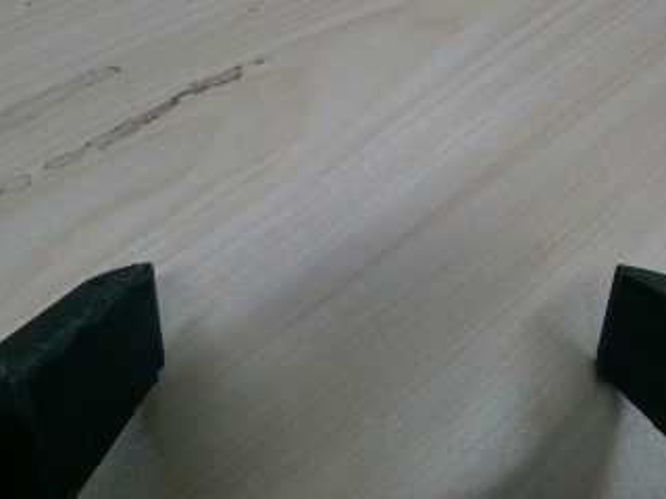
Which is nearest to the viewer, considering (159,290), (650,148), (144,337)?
(144,337)

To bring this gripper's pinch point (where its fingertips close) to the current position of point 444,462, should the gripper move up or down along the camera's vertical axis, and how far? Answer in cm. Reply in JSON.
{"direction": "down", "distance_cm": 3.7}

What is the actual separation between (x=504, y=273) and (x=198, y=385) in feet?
0.255

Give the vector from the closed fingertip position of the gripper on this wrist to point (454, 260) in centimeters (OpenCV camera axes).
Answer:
(1.9, -0.5, 0.0)

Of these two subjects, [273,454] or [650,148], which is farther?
[650,148]

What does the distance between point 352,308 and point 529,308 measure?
43 mm

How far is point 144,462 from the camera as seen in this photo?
0.309 ft

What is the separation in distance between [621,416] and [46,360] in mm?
110

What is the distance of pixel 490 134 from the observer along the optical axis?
0.131 metres

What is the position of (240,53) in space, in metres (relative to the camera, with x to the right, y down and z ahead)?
(-0.030, -0.063, 0.144)

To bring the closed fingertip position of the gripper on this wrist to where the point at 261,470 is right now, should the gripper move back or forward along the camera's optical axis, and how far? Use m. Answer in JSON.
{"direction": "back", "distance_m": 0.020}

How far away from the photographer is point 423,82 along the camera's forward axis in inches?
5.48

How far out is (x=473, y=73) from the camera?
0.462 feet

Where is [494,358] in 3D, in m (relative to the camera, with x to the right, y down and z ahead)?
(0.037, 0.025, 0.103)

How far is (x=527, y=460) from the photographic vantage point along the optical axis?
0.094 m

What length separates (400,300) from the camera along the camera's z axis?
0.358 ft

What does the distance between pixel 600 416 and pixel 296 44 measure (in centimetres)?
13.4

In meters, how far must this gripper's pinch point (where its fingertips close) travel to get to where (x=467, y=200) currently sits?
0.033

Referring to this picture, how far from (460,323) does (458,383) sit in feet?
0.046

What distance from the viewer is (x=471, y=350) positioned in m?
0.104

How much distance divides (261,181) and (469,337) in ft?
0.220

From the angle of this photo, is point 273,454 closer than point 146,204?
Yes

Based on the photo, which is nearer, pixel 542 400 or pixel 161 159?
pixel 542 400

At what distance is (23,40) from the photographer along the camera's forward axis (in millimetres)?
147

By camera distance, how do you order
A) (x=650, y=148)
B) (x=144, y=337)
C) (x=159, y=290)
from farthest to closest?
(x=650, y=148), (x=159, y=290), (x=144, y=337)

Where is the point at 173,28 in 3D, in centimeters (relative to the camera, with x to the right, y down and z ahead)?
(-5.3, -7.4, 15.0)

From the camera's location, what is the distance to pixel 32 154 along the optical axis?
127 mm
